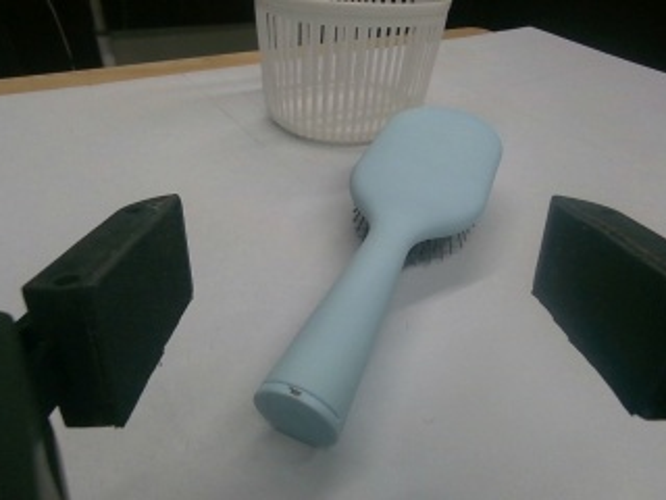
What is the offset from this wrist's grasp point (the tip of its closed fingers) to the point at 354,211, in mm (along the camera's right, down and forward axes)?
(6, -18, 155)

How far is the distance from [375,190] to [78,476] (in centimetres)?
16.5

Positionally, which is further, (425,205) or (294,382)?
(425,205)

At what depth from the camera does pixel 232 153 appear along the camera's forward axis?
31.5 centimetres

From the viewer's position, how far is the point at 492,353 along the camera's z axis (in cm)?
19.4

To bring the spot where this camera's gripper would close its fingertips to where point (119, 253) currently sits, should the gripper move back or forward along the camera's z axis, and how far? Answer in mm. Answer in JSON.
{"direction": "back", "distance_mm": 33}

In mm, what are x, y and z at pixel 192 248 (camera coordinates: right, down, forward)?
(-72, -1, 234)

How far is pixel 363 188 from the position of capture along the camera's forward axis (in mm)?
227

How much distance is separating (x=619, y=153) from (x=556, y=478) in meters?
0.30

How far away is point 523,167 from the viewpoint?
330mm

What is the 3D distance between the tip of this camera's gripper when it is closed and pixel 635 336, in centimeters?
5.8

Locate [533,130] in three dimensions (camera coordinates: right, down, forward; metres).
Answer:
(0.173, -0.103, 0.385)

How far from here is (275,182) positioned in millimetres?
290

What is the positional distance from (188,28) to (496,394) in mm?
1732

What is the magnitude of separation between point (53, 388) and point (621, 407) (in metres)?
0.20

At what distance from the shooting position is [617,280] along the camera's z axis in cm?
8.0

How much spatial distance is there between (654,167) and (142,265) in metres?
0.40

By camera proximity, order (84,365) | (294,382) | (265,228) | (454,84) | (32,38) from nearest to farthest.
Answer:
(84,365)
(294,382)
(265,228)
(454,84)
(32,38)

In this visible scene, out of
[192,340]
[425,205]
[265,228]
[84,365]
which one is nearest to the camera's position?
[84,365]

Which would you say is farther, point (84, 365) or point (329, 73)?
point (329, 73)

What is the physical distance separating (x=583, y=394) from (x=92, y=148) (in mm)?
318

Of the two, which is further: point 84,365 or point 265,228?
point 265,228

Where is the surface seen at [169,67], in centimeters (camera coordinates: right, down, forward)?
(-17.4, -19.4, 48.3)

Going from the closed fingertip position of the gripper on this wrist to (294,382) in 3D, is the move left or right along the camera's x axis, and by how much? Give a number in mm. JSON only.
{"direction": "left", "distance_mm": 19}

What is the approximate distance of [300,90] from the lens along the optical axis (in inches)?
12.19

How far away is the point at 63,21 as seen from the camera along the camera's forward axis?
1.37 meters

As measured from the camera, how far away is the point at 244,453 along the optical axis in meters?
0.15
